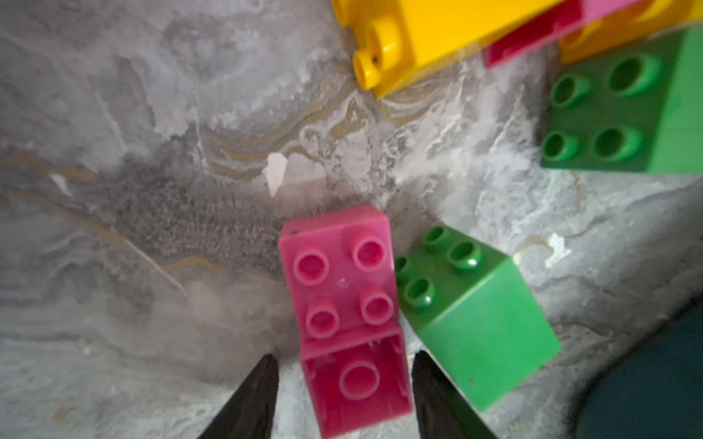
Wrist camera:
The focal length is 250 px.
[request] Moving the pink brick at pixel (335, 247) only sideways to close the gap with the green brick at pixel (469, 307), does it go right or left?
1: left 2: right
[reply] 2
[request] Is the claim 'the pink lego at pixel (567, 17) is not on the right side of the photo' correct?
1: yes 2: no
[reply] 2
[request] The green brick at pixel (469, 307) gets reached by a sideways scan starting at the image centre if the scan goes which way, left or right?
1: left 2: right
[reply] 2
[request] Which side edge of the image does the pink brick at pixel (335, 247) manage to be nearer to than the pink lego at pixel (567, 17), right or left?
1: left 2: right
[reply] 1
